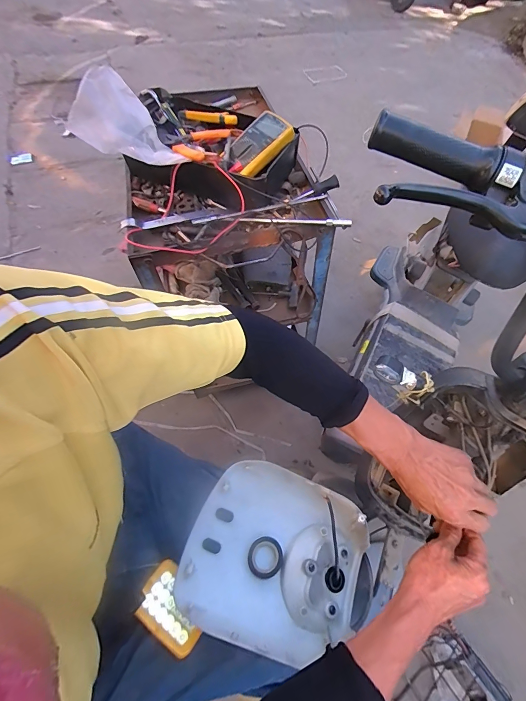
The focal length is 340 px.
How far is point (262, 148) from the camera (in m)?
0.685
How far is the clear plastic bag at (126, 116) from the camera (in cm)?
64.3
